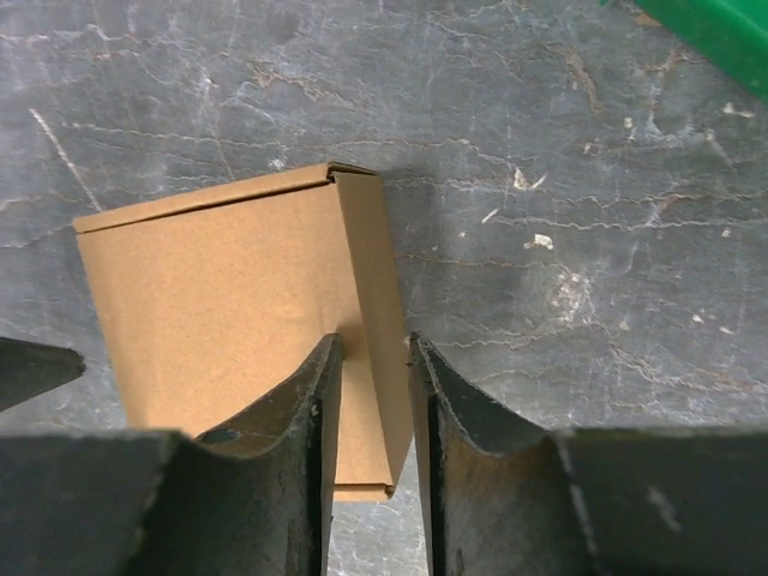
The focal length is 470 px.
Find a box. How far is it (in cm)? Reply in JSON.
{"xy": [220, 282], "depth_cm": 15.6}
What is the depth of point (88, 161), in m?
0.233
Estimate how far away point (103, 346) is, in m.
0.256
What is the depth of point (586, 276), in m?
0.184
